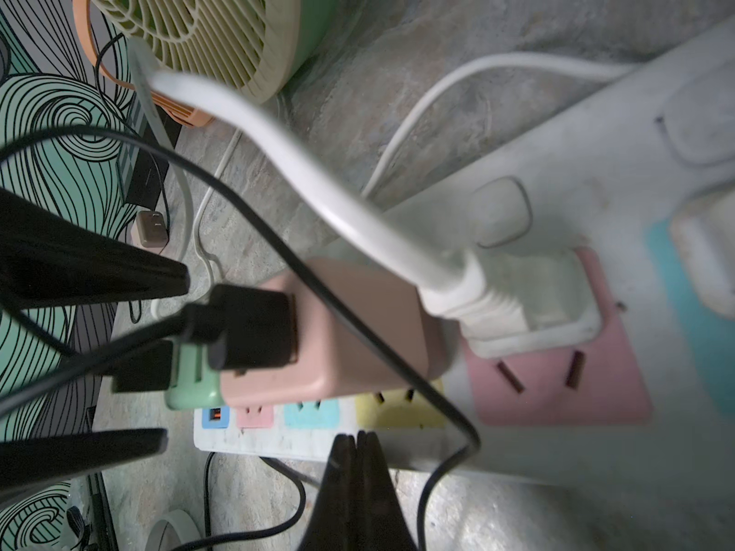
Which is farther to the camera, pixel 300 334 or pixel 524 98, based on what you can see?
pixel 524 98

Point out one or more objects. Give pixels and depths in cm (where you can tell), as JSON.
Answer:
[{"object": "pink adapter", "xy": [388, 308]}, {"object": "long white pastel-socketed power strip", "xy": [569, 156], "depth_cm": 8.1}]

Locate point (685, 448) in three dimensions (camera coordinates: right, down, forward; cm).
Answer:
(6.1, 3.1, 6.3)

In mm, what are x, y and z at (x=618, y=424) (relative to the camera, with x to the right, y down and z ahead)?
(52, 29, 68)

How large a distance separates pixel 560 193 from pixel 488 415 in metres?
0.06

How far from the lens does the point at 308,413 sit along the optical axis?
124 mm

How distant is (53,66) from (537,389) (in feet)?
2.41

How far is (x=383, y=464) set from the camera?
0.08m

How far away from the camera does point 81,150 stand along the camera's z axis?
0.49 metres

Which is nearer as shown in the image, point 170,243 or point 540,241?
point 540,241

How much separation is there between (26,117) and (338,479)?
69.2 centimetres

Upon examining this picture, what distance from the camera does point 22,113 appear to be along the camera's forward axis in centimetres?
43.7

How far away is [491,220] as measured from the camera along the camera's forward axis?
91mm

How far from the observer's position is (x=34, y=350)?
0.49 meters

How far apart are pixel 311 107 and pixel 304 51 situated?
33 millimetres

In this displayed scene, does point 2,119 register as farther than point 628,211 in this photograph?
Yes

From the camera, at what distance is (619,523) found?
89 millimetres

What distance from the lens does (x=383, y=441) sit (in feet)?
0.33
